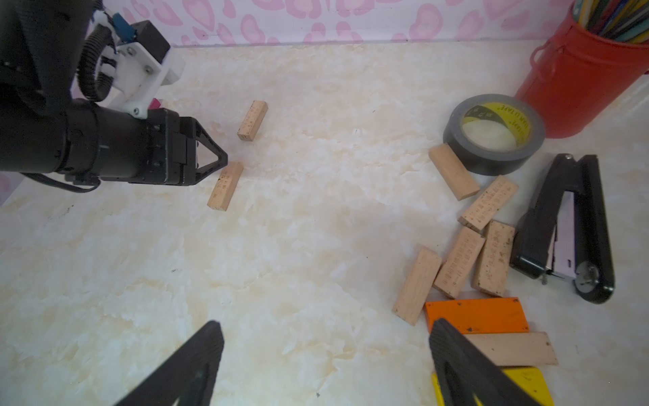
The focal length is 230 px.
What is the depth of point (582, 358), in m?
0.210
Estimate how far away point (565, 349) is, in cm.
21.4
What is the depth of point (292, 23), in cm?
49.9
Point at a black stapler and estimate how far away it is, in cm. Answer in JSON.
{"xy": [562, 247], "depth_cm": 23.1}
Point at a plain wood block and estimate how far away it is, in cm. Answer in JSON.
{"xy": [463, 185], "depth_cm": 28.7}
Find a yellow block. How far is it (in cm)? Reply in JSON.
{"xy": [526, 377], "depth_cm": 19.6}
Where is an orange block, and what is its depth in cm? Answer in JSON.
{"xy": [478, 316], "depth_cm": 22.5}
